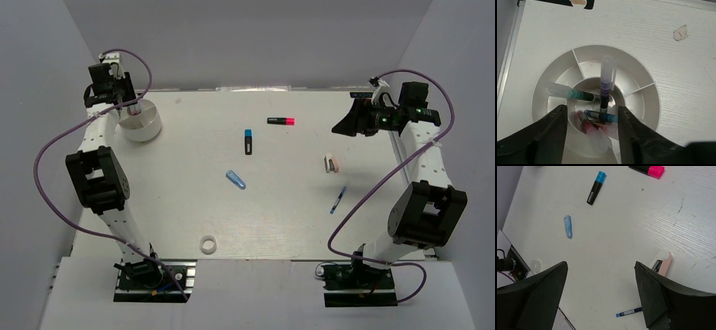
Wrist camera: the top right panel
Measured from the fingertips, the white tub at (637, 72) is 4.8 inches away.
